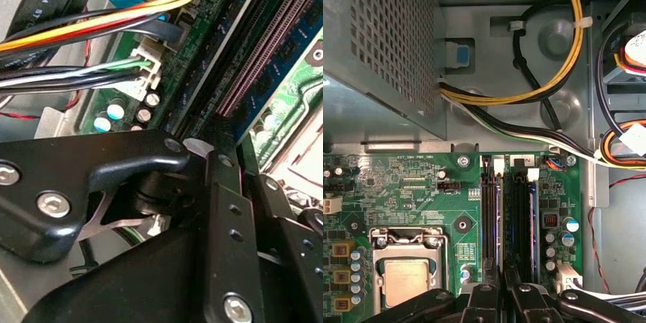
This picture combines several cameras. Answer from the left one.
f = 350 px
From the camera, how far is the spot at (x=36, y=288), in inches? Its depth is about 3 inches.
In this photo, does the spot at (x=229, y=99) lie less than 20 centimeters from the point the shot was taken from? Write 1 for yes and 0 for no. 1
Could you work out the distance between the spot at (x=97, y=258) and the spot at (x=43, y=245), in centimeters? Best guess: 18 centimeters.
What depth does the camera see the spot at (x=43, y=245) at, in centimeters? About 7 centimeters.
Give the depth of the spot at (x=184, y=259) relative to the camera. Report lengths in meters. 0.08 meters, roughly.
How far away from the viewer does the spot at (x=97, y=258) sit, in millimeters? About 245 millimeters from the camera.
